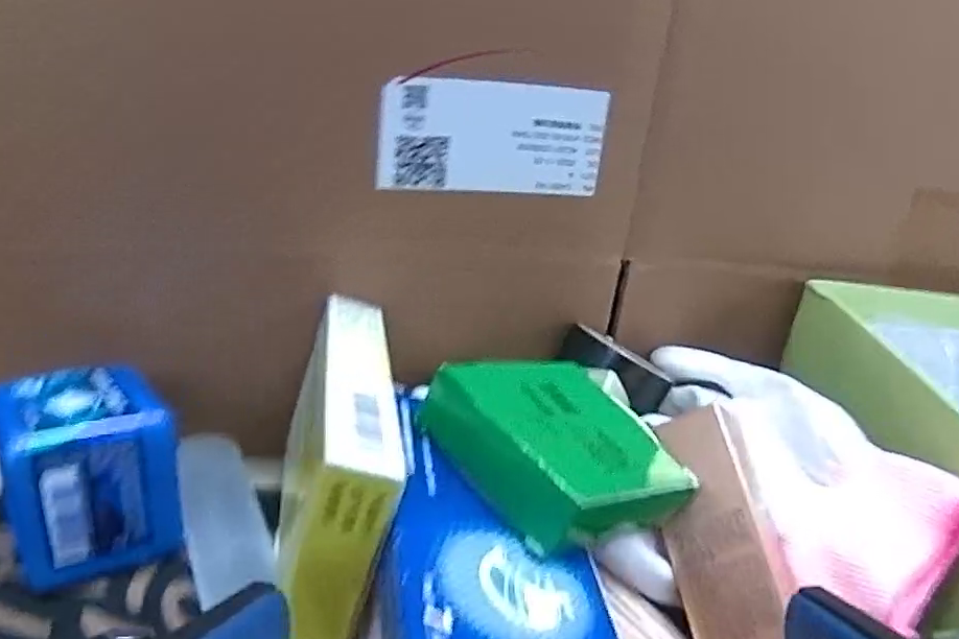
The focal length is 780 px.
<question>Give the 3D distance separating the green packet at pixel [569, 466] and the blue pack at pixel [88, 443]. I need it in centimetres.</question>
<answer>14.3 cm.</answer>
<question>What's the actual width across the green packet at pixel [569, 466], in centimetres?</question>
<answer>6.5 cm.</answer>
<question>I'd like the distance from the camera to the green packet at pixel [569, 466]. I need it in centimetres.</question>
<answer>20.4 cm.</answer>
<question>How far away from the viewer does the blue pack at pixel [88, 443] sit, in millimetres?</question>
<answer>206 mm.</answer>
